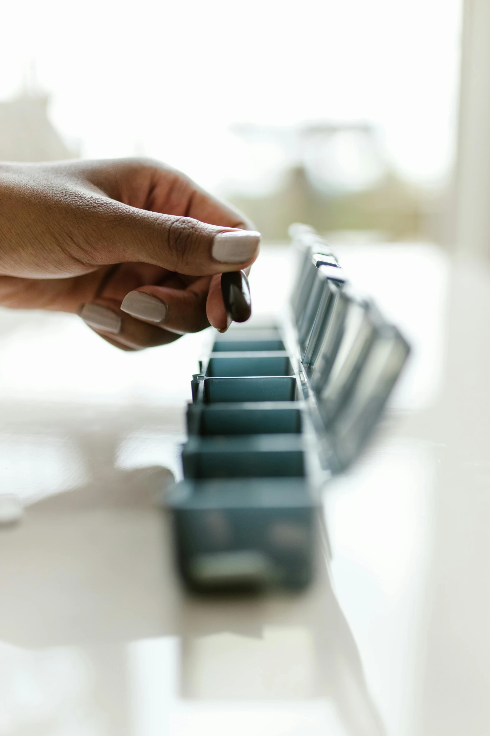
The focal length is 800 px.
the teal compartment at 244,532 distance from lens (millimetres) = 195
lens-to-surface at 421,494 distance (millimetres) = 247
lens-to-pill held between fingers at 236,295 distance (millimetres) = 262
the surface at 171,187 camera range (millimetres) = 358
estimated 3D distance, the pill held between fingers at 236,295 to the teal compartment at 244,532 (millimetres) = 92
